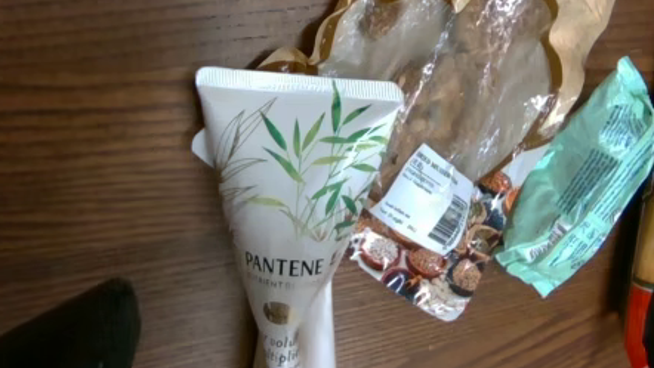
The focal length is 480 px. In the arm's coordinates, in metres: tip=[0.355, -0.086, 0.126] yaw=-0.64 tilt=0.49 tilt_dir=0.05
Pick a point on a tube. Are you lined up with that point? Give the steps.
Tube: pixel (298, 127)
Where the gripper would land: (286, 187)
Gap right in the picture ≈ 0.006 m
Gap up in the picture ≈ 0.022 m
Picture right, in the arm's axes = (cos(yaw), sin(yaw)) = (cos(-0.64), sin(-0.64)) = (0.802, -0.597)
Picture up, in the arm's axes = (-sin(yaw), cos(yaw)) = (0.597, 0.802)
Move = gap right * picture right + gap up * picture up = 0.006 * (0.802, -0.597) + 0.022 * (0.597, 0.802) = (0.018, 0.014) m
New position = tip + move = (0.355, -0.086) + (0.018, 0.014) = (0.373, -0.072) m
Length of the move = sqrt(0.018^2 + 0.014^2) = 0.023 m
Lined up (within 0.02 m)? 0.023 >= 0.02, so no
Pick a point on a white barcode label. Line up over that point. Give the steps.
White barcode label: pixel (422, 207)
Where the gripper would land: (286, 187)
Gap right in the picture ≈ 0.065 m
Gap up in the picture ≈ -0.019 m
Picture right, in the arm's axes = (cos(yaw), sin(yaw)) = (cos(-0.64), sin(-0.64)) = (0.802, -0.597)
Picture up, in the arm's axes = (-sin(yaw), cos(yaw)) = (0.597, 0.802)
Move = gap right * picture right + gap up * picture up = 0.065 * (0.802, -0.597) + (-0.019) * (0.597, 0.802) = (0.041, -0.054) m
New position = tip + move = (0.355, -0.086) + (0.041, -0.054) = (0.396, -0.140) m
Length of the move = sqrt(0.041^2 + (-0.054)^2) = 0.068 m
Lined up already (within 0.02 m)? 0.068 >= 0.02, so no
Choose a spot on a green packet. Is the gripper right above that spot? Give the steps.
Green packet: pixel (591, 172)
Where the gripper would land: (286, 187)
Gap right in the picture ≈ 0.162 m
Gap up in the picture ≈ -0.009 m (as if seen from straight overhead; perspective puts the point's pixel above the landing spot)
Picture right, in the arm's axes = (cos(yaw), sin(yaw)) = (cos(-0.64), sin(-0.64)) = (0.802, -0.597)
Picture up, in the arm's axes = (-sin(yaw), cos(yaw)) = (0.597, 0.802)
Move = gap right * picture right + gap up * picture up = 0.162 * (0.802, -0.597) + (-0.009) * (0.597, 0.802) = (0.125, -0.104) m
New position = tip + move = (0.355, -0.086) + (0.125, -0.104) = (0.480, -0.190) m
Length of the move = sqrt(0.125^2 + (-0.104)^2) = 0.163 m
Lined up (within 0.02 m)? 0.163 >= 0.02, so no
